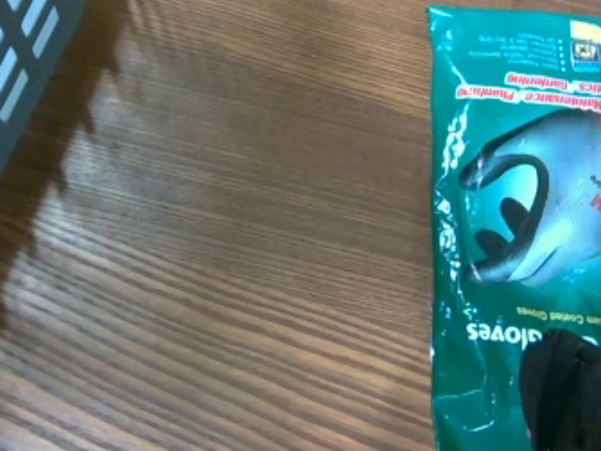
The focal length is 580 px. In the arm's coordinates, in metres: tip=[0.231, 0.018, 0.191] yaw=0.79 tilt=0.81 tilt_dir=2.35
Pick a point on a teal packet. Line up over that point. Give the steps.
Teal packet: pixel (555, 223)
Spot straight below the gripper: (248, 366)
Offset right in the picture ≈ 0.157 m
Offset up in the picture ≈ 0.071 m
Picture right, in the arm's axes = (cos(yaw), sin(yaw)) = (cos(0.79), sin(0.79)) = (0.704, 0.710)
Picture up, in the arm's axes = (-sin(yaw), cos(yaw)) = (-0.710, 0.704)
Move = offset right · picture right + offset up · picture up = 0.157 · (0.704, 0.710) + 0.071 · (-0.710, 0.704) = (0.060, 0.161) m
Goal = tip + move = (0.231, 0.018) + (0.060, 0.161) = (0.291, 0.179) m
Distance to move = √(0.060² + 0.161²) = 0.172 m
Lined up before the move (within 0.02 m)? 0.172 ≥ 0.02, so no
